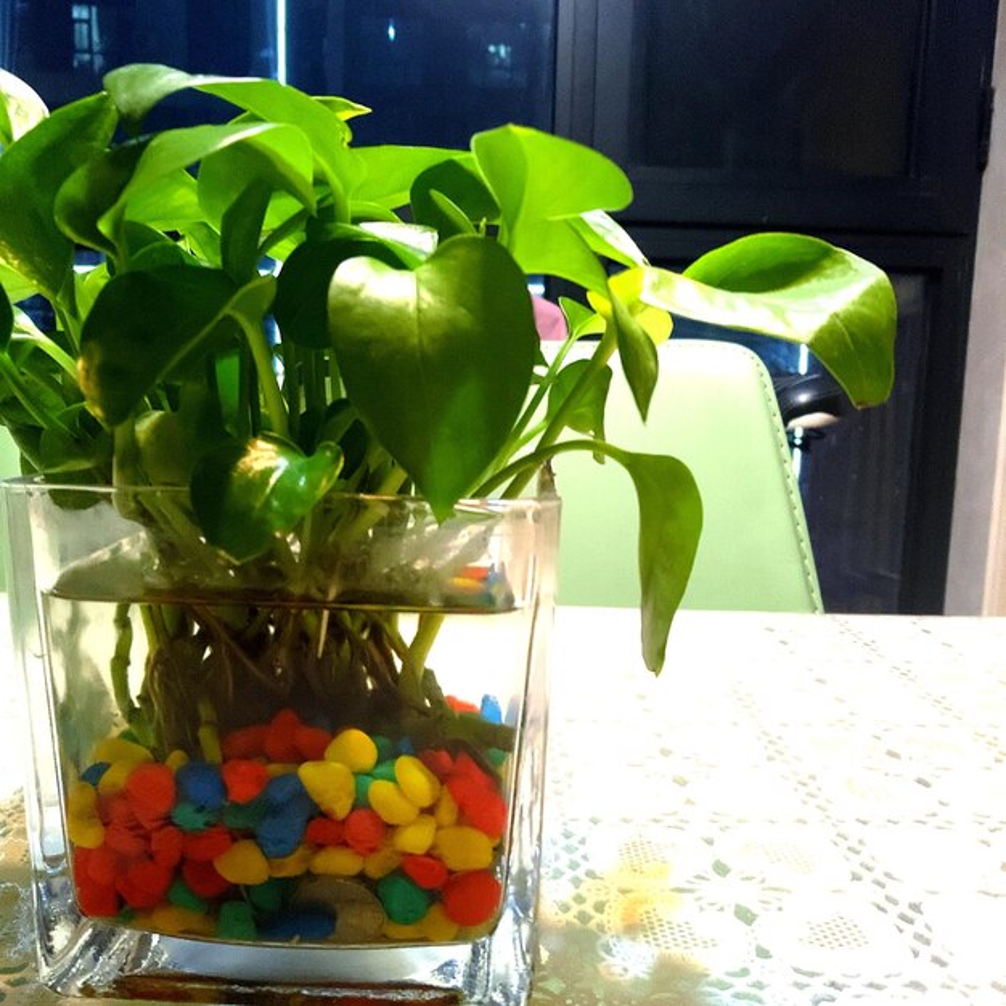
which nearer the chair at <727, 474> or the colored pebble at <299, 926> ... The colored pebble
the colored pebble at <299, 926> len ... 0.8 inches
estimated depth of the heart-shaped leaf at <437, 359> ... 13.6 inches
